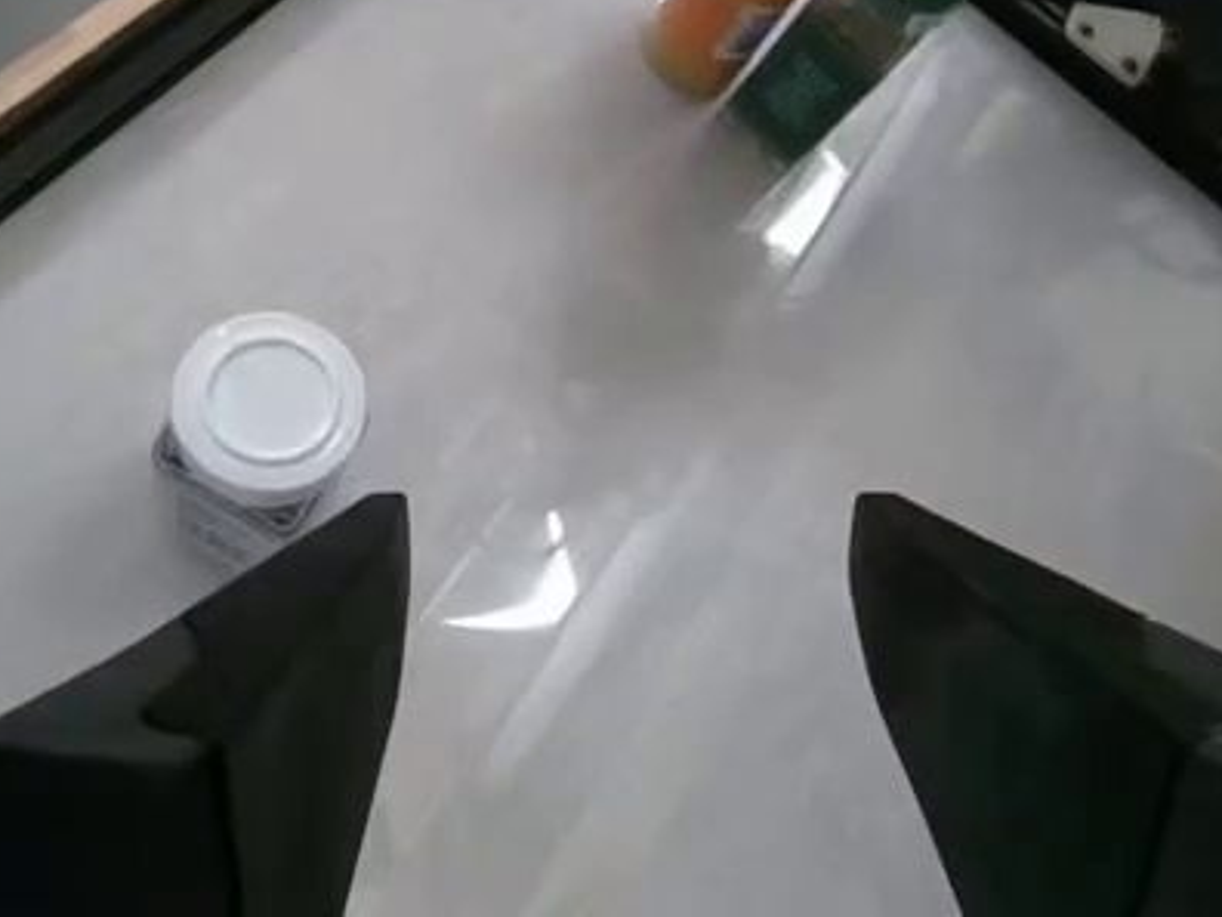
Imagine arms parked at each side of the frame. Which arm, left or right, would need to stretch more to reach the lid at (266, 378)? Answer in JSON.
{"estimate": "right"}
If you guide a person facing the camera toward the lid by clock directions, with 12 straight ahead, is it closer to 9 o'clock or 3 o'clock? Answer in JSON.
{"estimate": "3 o'clock"}
